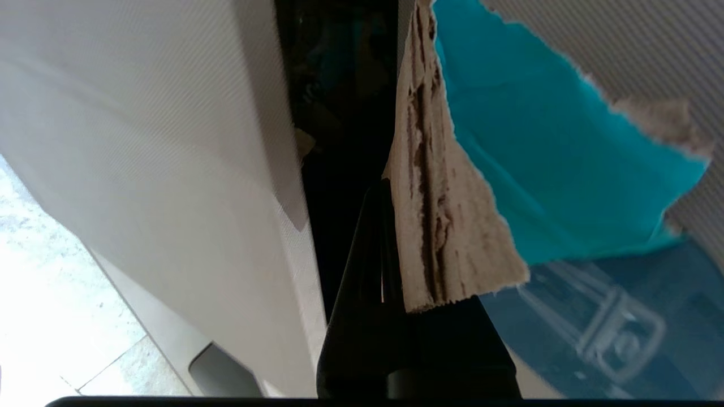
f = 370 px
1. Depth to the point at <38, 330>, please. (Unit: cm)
It's about 62.4 centimeters away.
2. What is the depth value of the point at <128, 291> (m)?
Maybe 0.708 meters.
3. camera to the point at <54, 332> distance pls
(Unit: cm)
I'd estimate 64.4 centimeters.
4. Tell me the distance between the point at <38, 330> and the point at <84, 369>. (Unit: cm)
13.4 centimeters or so.
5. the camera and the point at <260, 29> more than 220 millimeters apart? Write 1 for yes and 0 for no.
0
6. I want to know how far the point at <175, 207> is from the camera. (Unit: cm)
21.9 centimeters, roughly.
